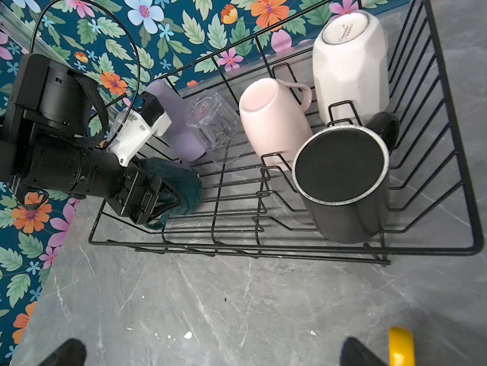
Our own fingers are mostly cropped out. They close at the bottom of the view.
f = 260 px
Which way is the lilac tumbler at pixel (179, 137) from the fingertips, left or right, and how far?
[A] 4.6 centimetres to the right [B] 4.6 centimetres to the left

B

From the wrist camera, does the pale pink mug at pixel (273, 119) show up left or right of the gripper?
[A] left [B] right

B

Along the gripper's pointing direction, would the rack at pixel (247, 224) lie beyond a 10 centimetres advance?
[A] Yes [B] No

A

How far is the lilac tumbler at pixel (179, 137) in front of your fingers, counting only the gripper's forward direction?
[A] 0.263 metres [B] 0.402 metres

B

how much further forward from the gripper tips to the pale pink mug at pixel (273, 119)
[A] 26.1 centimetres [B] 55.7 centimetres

A

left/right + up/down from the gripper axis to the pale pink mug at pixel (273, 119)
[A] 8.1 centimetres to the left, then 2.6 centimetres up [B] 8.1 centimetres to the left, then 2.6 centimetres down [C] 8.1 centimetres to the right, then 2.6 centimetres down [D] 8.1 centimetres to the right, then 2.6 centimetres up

D

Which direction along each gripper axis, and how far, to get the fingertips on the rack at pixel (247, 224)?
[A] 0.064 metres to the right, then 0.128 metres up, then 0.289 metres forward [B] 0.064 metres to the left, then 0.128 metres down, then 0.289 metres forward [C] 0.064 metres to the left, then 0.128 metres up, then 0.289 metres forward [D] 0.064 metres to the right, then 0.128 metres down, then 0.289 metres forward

D

